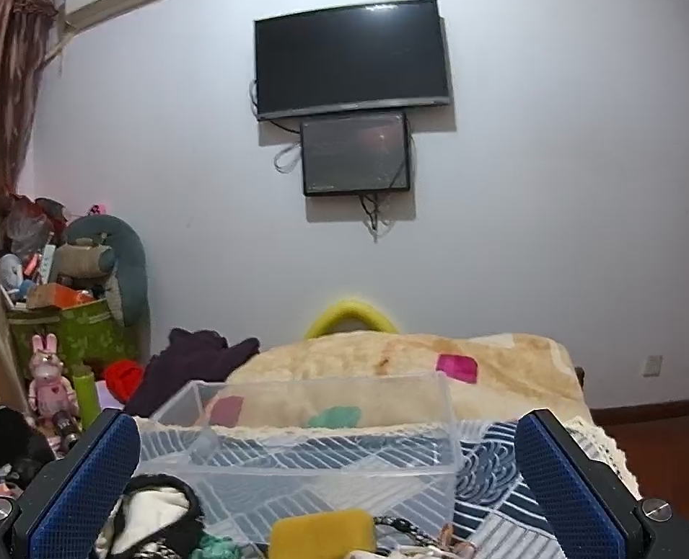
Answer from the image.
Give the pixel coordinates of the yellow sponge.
x=321, y=534

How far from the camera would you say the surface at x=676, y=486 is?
Maybe 1.107m.

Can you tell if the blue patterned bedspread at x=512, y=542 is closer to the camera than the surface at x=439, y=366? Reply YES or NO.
YES.

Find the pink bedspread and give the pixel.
I can't tell, because I don't see any pink bedspread.

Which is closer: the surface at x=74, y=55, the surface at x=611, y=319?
The closer one is the surface at x=611, y=319.

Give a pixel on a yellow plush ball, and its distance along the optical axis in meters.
No yellow plush ball in view, so I can't say.

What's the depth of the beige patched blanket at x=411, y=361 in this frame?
The beige patched blanket at x=411, y=361 sits about 0.863m away.

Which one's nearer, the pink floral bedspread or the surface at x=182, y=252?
I don't see a pink floral bedspread.

